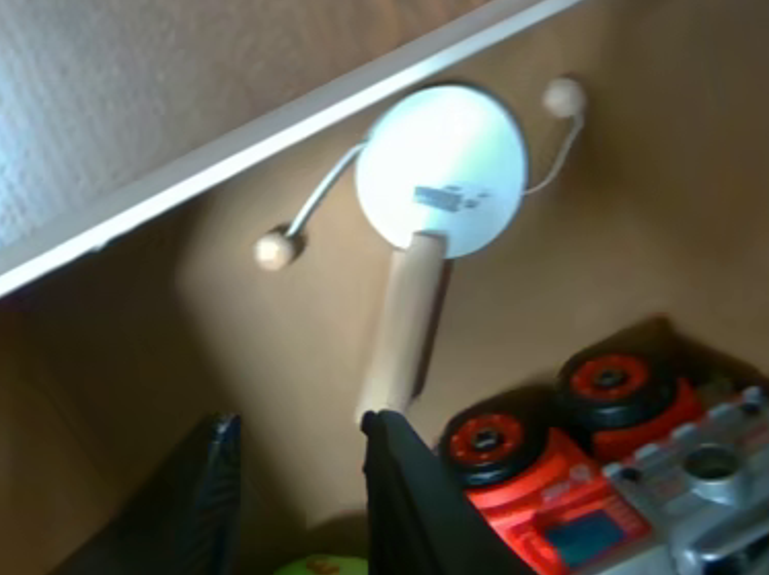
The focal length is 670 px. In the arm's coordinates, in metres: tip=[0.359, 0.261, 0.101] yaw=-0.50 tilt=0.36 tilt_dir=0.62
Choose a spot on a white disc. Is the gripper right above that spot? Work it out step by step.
White disc: at (441, 163)
Where the gripper would land: (242, 297)
Gap right in the picture ≈ 0.060 m
Gap up in the picture ≈ 0.041 m
Picture right, in the arm's axes = (cos(yaw), sin(yaw)) = (cos(-0.50), sin(-0.50)) = (0.878, -0.479)
Picture up, in the arm's axes = (-sin(yaw), cos(yaw)) = (0.479, 0.878)
Move = gap right · picture right + gap up · picture up = 0.060 · (0.878, -0.479) + 0.041 · (0.479, 0.878) = (0.072, 0.007) m
Target = tip + move = (0.359, 0.261) + (0.072, 0.007) = (0.431, 0.268) m
Length of the move = √(0.072² + 0.007²) = 0.072 m
Lined up (within 0.02 m)? 0.072 ≥ 0.02, so no
